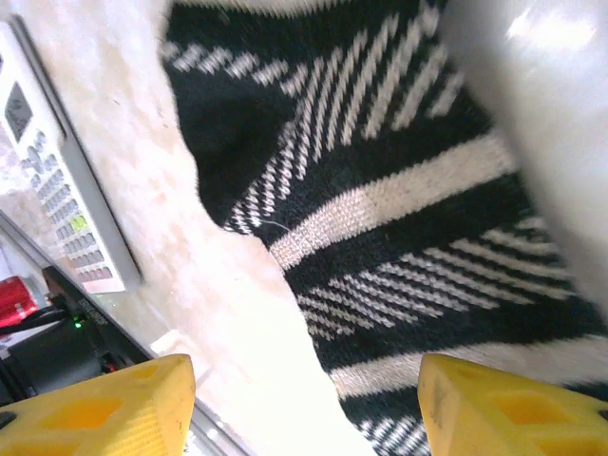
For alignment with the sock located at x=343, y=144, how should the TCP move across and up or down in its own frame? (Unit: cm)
0.9 centimeters right, 5.1 centimeters up
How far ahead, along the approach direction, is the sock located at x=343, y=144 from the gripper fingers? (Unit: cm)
2.5 centimeters
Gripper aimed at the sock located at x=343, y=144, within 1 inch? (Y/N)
N
